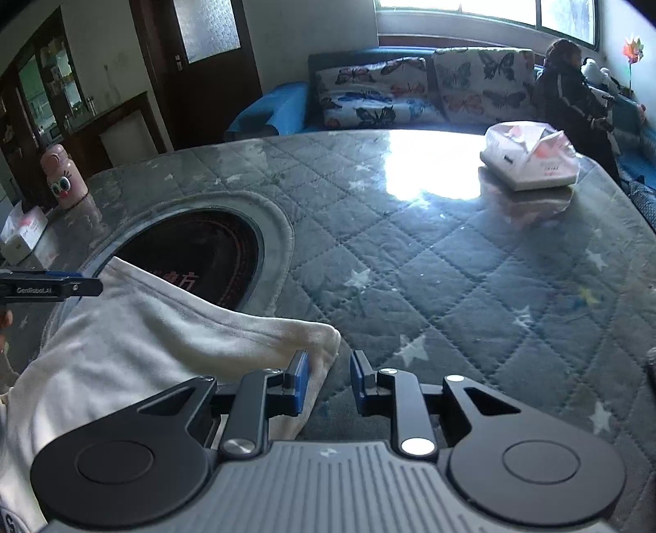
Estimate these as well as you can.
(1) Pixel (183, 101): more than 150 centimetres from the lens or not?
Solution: Yep.
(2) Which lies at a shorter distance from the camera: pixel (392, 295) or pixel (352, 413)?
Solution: pixel (352, 413)
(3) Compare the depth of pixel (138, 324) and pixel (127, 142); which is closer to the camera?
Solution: pixel (138, 324)
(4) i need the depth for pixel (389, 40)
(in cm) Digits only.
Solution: 144.5
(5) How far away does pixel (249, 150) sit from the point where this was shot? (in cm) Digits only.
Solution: 45.3
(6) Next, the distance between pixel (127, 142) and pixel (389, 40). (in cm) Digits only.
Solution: 213.2
